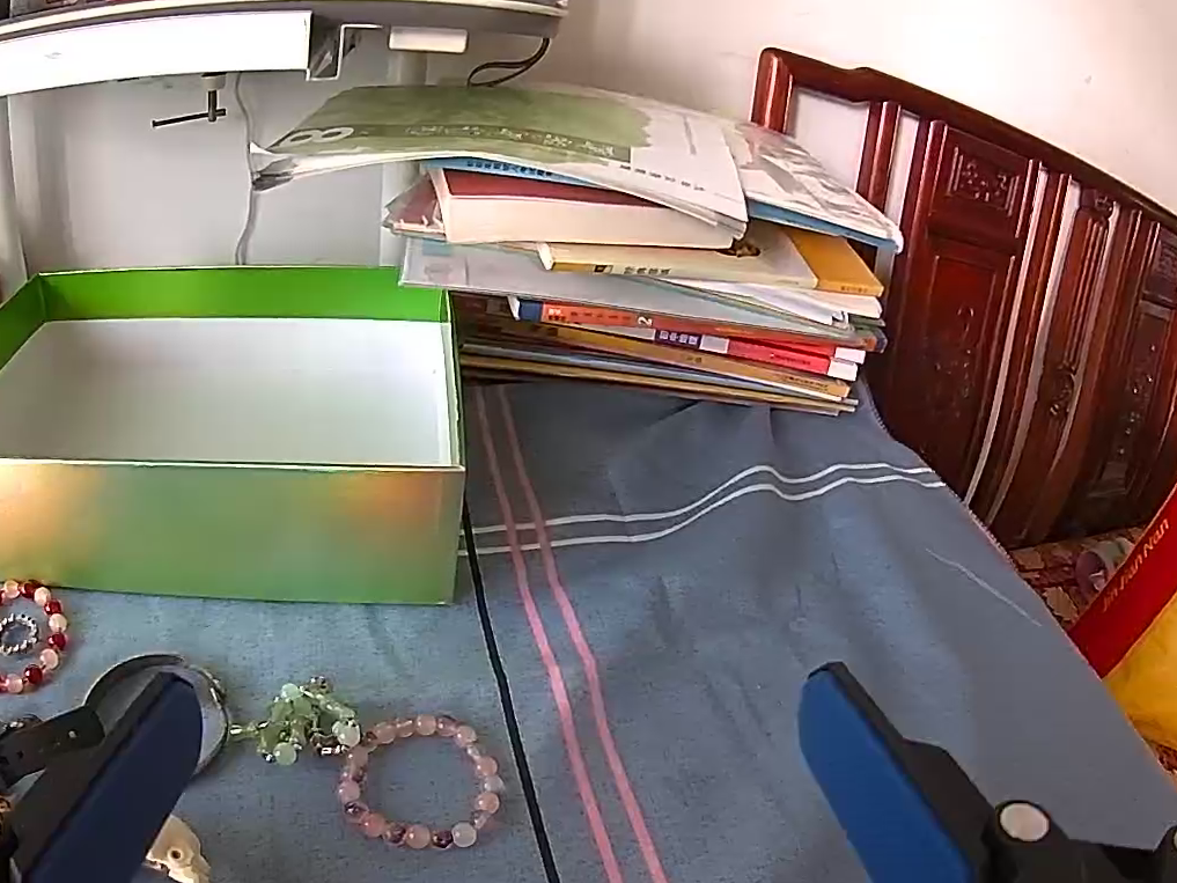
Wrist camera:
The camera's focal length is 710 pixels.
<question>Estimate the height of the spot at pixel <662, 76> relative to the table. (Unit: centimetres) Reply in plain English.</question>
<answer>It's 19 centimetres up.</answer>
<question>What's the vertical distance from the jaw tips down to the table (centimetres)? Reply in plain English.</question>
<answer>The drop is 12 centimetres.</answer>
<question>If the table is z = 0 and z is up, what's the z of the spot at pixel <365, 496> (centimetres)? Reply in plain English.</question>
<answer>It's 6 centimetres up.</answer>
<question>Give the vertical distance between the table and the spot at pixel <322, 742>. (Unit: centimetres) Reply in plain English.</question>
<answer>Its height is 0 centimetres.</answer>
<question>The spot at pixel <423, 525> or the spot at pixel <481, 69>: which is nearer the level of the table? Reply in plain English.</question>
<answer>The spot at pixel <423, 525> is lower.</answer>
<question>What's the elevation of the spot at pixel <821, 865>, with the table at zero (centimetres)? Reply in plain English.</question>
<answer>It's 0 centimetres up.</answer>
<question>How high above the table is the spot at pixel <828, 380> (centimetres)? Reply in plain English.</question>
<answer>It's 3 centimetres up.</answer>
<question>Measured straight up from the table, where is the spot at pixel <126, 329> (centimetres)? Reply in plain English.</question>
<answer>Its height is 3 centimetres.</answer>
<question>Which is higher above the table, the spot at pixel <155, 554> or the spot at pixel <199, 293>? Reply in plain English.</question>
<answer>The spot at pixel <199, 293> is higher.</answer>
